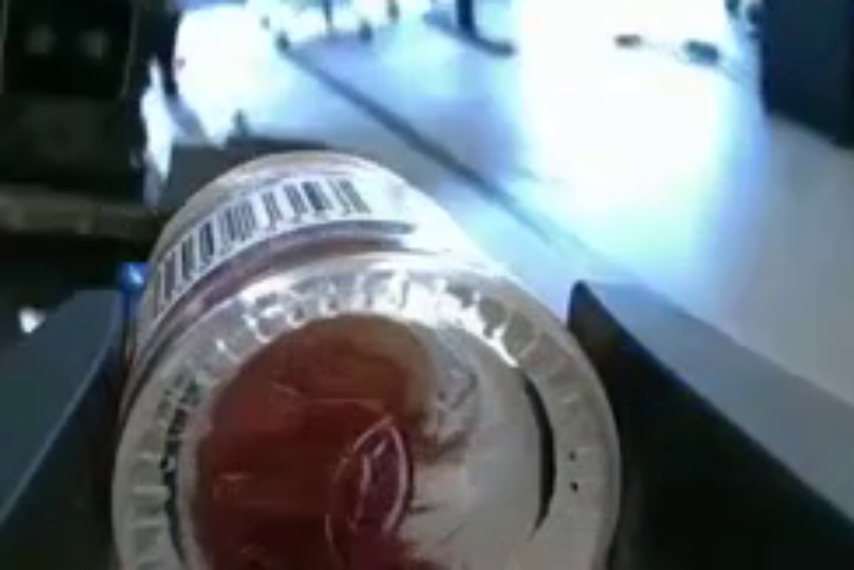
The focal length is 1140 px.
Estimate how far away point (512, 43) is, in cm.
484.6
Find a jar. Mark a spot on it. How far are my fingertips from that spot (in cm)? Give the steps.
Where the fingertips would meet: at (373, 350), depth ≈ 10.9 cm
Jar: at (365, 463), depth ≈ 8.7 cm
Ahead = object depth - fingertip depth = 8.7 - 10.9 = -2.2 cm
Right of the fingertips ≈ -0.3 cm
Down from the fingertips ≈ 0.5 cm
Total distance = √(ahead² + right² + down²) = √((-2.2)² + (-0.3)² + 0.5²) = 2.3 cm
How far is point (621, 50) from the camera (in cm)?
462.0
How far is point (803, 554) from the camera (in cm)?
6.6
